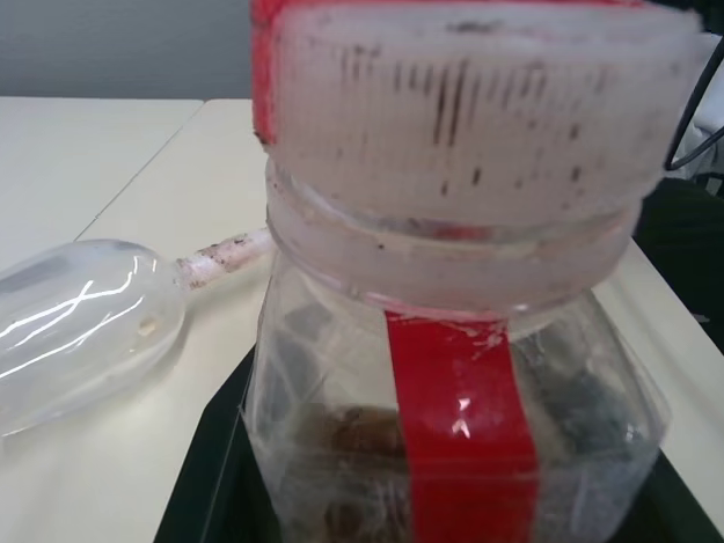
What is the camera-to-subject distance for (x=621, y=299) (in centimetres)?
22.8

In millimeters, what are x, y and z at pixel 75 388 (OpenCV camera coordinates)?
(-122, 50, 193)

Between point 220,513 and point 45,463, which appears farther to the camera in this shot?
point 45,463

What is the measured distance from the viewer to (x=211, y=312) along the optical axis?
24.4 centimetres

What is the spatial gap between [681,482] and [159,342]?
20.0 cm

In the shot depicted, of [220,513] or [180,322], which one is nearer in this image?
[220,513]

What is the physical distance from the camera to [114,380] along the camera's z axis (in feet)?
0.657

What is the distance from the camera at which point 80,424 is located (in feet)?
0.646

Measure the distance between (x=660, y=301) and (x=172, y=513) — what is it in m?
0.258

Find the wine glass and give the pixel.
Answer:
(70, 332)

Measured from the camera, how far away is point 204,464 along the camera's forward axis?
0.060 m

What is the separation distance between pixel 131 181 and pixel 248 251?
22.4cm

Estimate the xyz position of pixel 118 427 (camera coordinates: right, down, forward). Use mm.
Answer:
(-106, 68, 196)

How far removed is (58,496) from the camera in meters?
0.174

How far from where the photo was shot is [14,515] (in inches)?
6.56

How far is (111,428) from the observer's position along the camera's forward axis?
7.70 inches

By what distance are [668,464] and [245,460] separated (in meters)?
0.063
